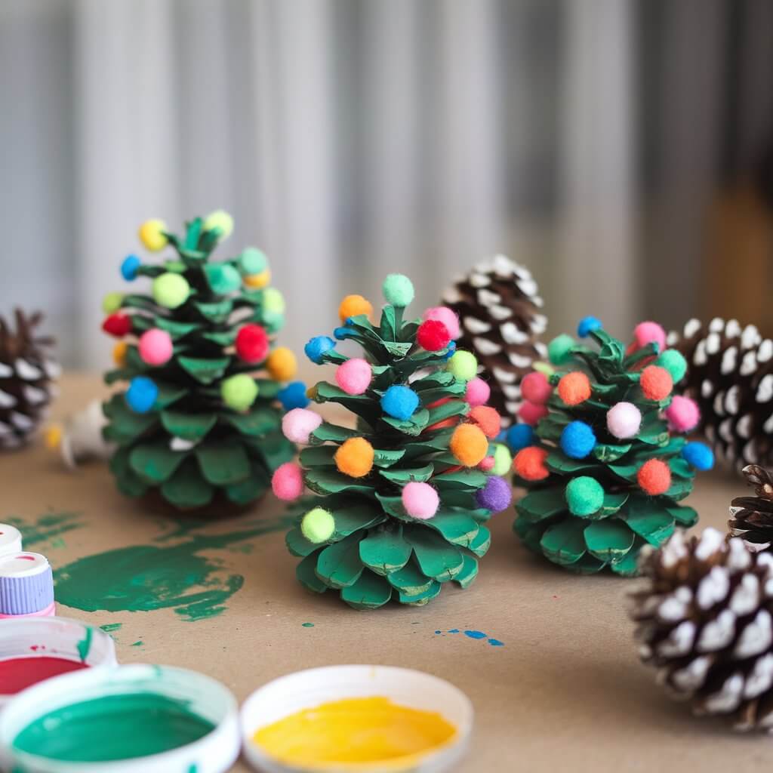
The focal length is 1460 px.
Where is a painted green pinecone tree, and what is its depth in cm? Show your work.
Location: (392, 462)
Opposite edges: (387, 602), (401, 277)
Size in pixels = sqrt((401 - 387)**2 + (602 - 277)**2) = 325 px
Physical size ~ 9.3 cm
Depth = focal length * physical size / size in pixels = 1460 * 9.3 / 325 = 41.8 cm
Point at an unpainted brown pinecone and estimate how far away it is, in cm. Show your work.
Location: (500, 326)
Opposite edges: (491, 260), (514, 419)
Size in pixels = sqrt((514 - 491)**2 + (419 - 260)**2) = 161 px
Physical size ~ 5.8 cm
Depth = focal length * physical size / size in pixels = 1460 * 5.8 / 161 = 52.6 cm
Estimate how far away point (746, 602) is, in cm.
34.2
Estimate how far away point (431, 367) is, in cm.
42.5
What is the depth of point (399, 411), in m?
0.409
